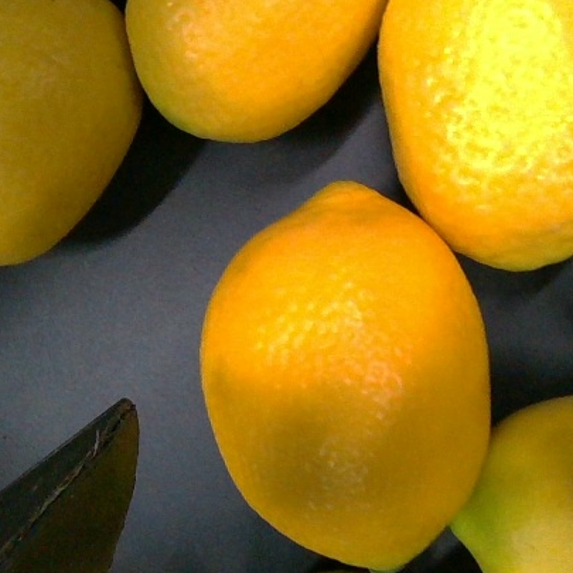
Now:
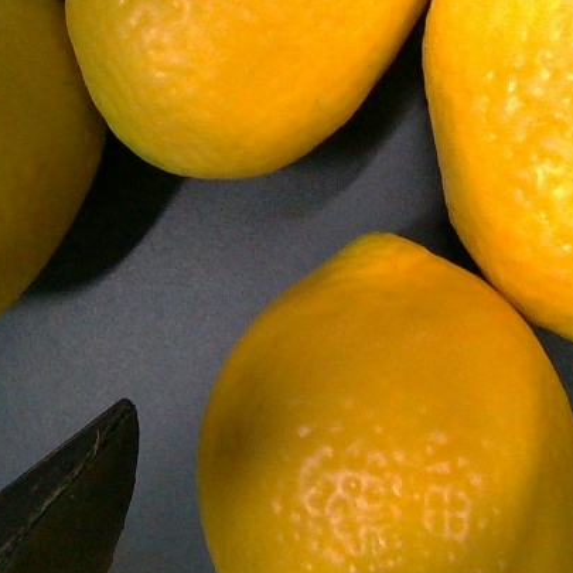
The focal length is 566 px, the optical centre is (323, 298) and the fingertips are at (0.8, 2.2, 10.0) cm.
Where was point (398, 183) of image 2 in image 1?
[366, 158]
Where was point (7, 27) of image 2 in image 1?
[83, 25]
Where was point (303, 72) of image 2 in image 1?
[291, 60]
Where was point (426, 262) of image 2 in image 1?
[375, 198]
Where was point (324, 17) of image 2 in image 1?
[307, 21]
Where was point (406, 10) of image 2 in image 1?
[365, 21]
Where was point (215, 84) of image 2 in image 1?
[230, 63]
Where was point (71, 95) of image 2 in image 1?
[122, 75]
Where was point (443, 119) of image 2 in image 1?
[388, 95]
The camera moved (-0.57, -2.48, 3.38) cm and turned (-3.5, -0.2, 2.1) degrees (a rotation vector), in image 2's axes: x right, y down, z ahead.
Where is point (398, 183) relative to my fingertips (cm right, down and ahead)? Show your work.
Same point in image 1: (366, 158)
Lens distortion: small
Corrected for the turn = (366, 158) rotated by (3.5, 0.2, -2.1) degrees = (363, 119)
Disparity in y = 119 − 183 = -64 px
Pixels from centre = 119 − 298 = -179 px
Depth = (focal length × move down − pixels from centre × move ahead) ÷ disparity = (566 × (-2.48) − (-179) × 3.38) ÷ (-64) = (-1403.68 − (-605.02)) ÷ (-64) = -798.66 ÷ (-64) = 12.5 cm
Right of the camera = (x − centre x) × depth ÷ focal length = (398 − 323) × 12.5 ÷ 566 = 1.7 cm
Down from the camera = (y − centre y) × depth ÷ focal length = (183 − 298) × 12.5 ÷ 566 = -2.5 cm
Offset = (right, down, depth) − fingertips = (1.7, -2.5, 12.5) − (0.8, 2.2, 10.0) = (0.9, -4.7, 2.5) cm
Would the fingertips close on that exact spot? no
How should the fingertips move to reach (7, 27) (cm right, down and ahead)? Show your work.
Same point in image 1: (83, 25)
Lens distortion: small
Corrected for the turn = (83, 25) rotated by (3.5, 0.2, -2.1) degrees = (67, -9)
Disparity in x = 67 − 7 = 60 px
Pixels from centre = 67 − 323 = -256 px
Depth = (focal length × move right − pixels from centre × move ahead) ÷ disparity = (566 × (-0.57) − (-256) × 3.38) ÷ 60 = (-322.62 − (-865.28)) ÷ 60 = 542.66 ÷ 60 = 9.0 cm
Right of the camera = (x − centre x) × depth ÷ focal length = (7 − 323) × 9.0 ÷ 566 = -5.0 cm
Down from the camera = (y − centre y) × depth ÷ focal length = (27 − 298) × 9.0 ÷ 566 = -4.3 cm
Offset = (right, down, depth) − fingertips = (-5.0, -4.3, 9.0) − (0.8, 2.2, 10.0) = (-5.8, -6.5, -1.0) cm
Would the fingertips close on that exact spot? no
